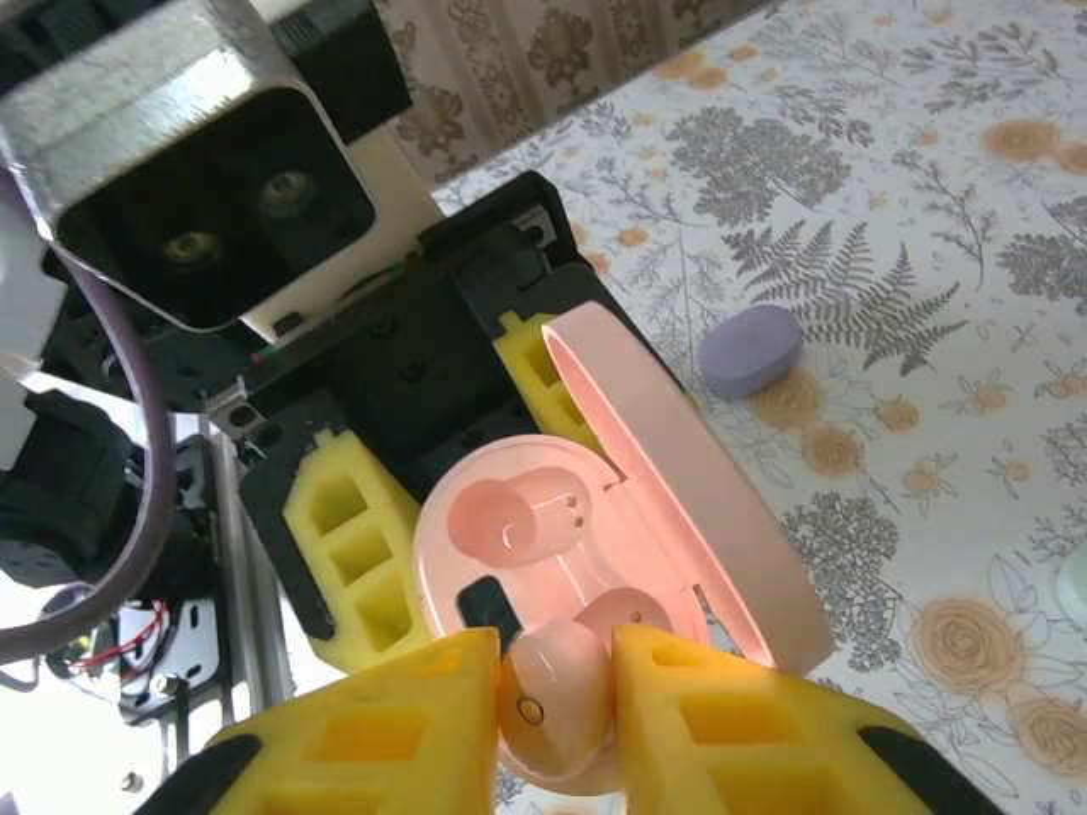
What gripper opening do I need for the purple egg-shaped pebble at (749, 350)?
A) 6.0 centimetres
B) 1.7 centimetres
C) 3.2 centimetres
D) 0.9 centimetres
A)
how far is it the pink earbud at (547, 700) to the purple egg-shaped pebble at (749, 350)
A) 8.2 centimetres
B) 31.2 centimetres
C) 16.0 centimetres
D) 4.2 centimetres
B)
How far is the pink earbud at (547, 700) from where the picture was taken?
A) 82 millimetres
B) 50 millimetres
A)
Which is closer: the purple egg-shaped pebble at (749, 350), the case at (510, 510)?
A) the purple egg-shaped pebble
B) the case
B)
